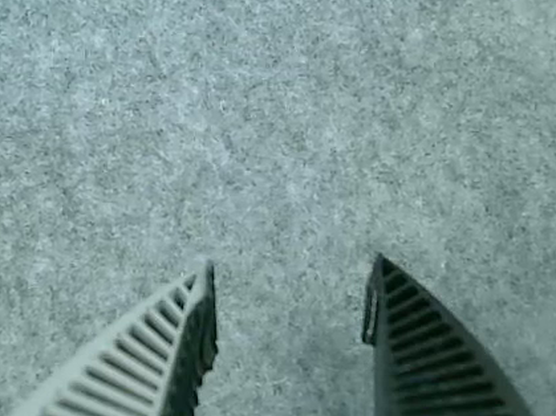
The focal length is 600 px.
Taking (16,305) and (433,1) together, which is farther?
(433,1)

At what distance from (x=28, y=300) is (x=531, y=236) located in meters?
0.187

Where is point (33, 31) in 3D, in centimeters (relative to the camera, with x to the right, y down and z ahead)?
(-8.8, -6.4, 21.7)

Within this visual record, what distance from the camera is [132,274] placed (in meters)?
0.211

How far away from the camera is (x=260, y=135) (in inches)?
8.82

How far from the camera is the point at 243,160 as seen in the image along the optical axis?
0.727 ft

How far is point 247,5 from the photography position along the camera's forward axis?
230 millimetres

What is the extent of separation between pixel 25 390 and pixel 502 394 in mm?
165

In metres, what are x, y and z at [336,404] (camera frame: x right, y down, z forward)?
(0.021, 0.071, 0.215)

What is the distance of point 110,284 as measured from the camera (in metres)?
0.210

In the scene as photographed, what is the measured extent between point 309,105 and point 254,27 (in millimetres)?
37

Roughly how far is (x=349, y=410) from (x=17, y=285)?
12.4 centimetres

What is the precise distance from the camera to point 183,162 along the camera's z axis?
0.219 meters

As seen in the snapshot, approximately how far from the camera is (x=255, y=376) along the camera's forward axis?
212mm

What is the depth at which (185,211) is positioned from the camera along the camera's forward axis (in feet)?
0.710

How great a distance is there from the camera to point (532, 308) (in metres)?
0.230

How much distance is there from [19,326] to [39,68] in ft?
0.299

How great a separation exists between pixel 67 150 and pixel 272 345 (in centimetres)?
10.1

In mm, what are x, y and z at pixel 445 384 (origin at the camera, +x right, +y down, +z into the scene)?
(27, 28, 96)
